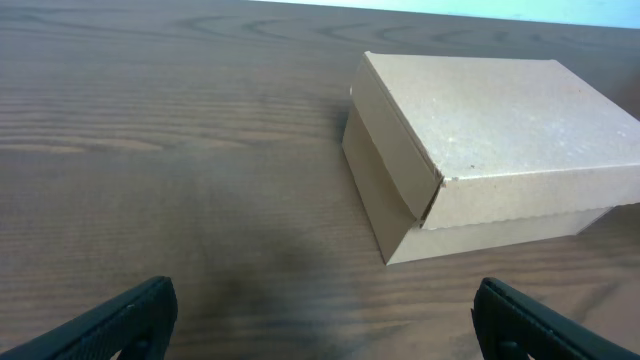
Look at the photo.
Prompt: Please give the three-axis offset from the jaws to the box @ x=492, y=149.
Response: 4.0in right, 0.2in up and 4.4in forward.

